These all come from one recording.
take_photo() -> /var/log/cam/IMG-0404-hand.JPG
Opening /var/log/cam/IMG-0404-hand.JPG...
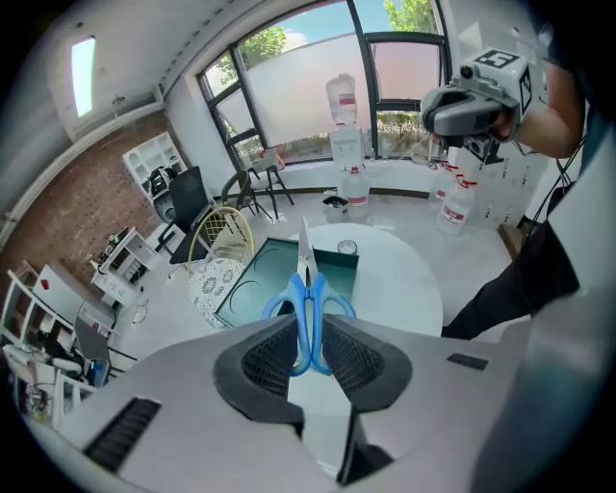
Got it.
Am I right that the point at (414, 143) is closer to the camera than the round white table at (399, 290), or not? no
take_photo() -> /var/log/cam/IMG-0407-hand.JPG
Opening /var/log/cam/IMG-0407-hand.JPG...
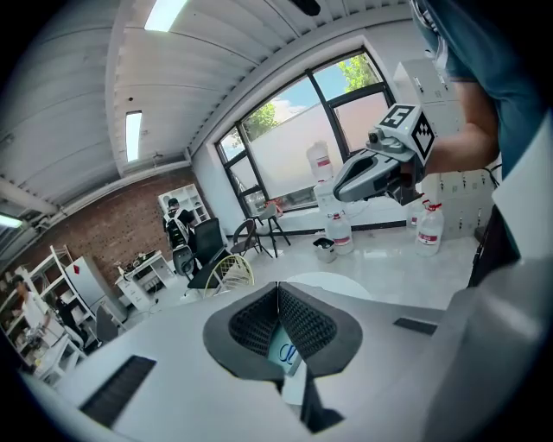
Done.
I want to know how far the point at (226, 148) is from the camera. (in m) Relative to the camera, the point at (226, 148) sits at a depth of 3.21 meters.
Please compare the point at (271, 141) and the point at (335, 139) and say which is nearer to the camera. Comparing the point at (271, 141) and the point at (335, 139), the smaller distance from the camera belongs to the point at (335, 139).
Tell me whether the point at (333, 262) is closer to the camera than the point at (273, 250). yes
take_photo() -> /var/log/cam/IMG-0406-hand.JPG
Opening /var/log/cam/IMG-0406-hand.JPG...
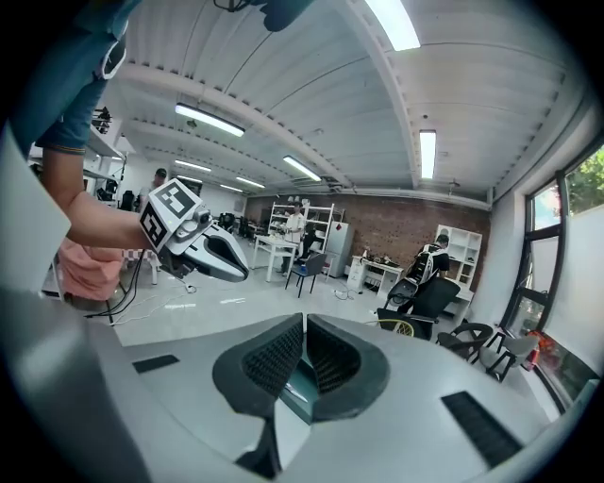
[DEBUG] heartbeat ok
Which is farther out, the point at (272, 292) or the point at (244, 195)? In this photo, of the point at (272, 292) and the point at (244, 195), the more distant one is the point at (244, 195).
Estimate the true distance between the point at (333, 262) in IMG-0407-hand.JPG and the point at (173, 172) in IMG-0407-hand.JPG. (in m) The distance separating the point at (333, 262) in IMG-0407-hand.JPG and the point at (173, 172) in IMG-0407-hand.JPG is roughly 4.66 meters.
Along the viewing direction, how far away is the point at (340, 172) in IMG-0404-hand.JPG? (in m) Relative to the camera, the point at (340, 172) in IMG-0404-hand.JPG sits at a depth of 1.47 meters.
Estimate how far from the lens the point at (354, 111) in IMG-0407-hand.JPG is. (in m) The image puts the point at (354, 111) in IMG-0407-hand.JPG at a depth of 1.53 meters.
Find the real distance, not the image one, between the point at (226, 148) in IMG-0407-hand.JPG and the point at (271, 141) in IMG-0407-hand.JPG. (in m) The Euclidean distance from the point at (226, 148) in IMG-0407-hand.JPG to the point at (271, 141) in IMG-0407-hand.JPG measures 1.49 meters.
